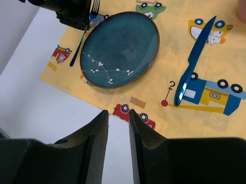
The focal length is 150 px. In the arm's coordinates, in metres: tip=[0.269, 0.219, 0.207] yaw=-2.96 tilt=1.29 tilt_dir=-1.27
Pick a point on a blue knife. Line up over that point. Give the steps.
Blue knife: pixel (192, 65)
Spot straight below the gripper: (156, 134)
Error right in the image ≈ 0.088 m
Error up in the image ≈ 0.131 m
Image right, in the arm's axes = (cos(yaw), sin(yaw)) = (cos(-2.96), sin(-2.96)) = (-0.984, -0.181)
Image up, in the arm's axes = (-sin(yaw), cos(yaw)) = (0.181, -0.984)
Move = error right × image right + error up × image up = 0.088 × (-0.984, -0.181) + 0.131 × (0.181, -0.984) = (-0.063, -0.145) m
New position = tip + move = (0.269, 0.219) + (-0.063, -0.145) = (0.206, 0.074) m
Length of the move = √((-0.063)² + (-0.145)²) = 0.158 m
Lined up before moving (within 0.02 m)? 0.158 ≥ 0.02, so no
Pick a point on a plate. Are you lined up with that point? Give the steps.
Plate: pixel (121, 46)
Spot straight below the gripper: (156, 134)
Error right in the image ≈ -0.066 m
Error up in the image ≈ 0.224 m
Image right, in the arm's axes = (cos(yaw), sin(yaw)) = (cos(-2.96), sin(-2.96)) = (-0.984, -0.181)
Image up, in the arm's axes = (-sin(yaw), cos(yaw)) = (0.181, -0.984)
Move = error right × image right + error up × image up = -0.066 × (-0.984, -0.181) + 0.224 × (0.181, -0.984) = (0.105, -0.208) m
New position = tip + move = (0.269, 0.219) + (0.105, -0.208) = (0.374, 0.011) m
Length of the move = √(0.105² + (-0.208)²) = 0.233 m
Lined up (within 0.02 m)? 0.233 ≥ 0.02, so no
